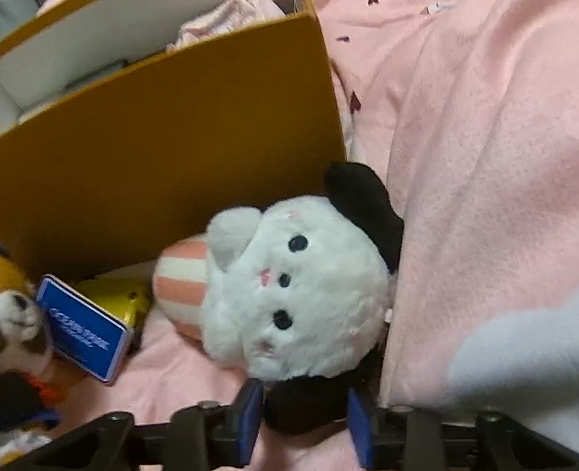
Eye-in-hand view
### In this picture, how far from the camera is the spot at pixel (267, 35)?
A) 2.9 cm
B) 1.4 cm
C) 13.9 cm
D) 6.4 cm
C

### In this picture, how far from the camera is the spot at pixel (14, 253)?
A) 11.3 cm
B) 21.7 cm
B

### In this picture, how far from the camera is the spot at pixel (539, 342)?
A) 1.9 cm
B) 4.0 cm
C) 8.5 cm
C

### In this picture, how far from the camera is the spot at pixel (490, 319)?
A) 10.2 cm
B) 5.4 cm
A

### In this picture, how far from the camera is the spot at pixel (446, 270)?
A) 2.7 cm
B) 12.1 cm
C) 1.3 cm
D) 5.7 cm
B

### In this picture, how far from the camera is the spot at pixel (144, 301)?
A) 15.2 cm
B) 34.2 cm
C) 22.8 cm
C

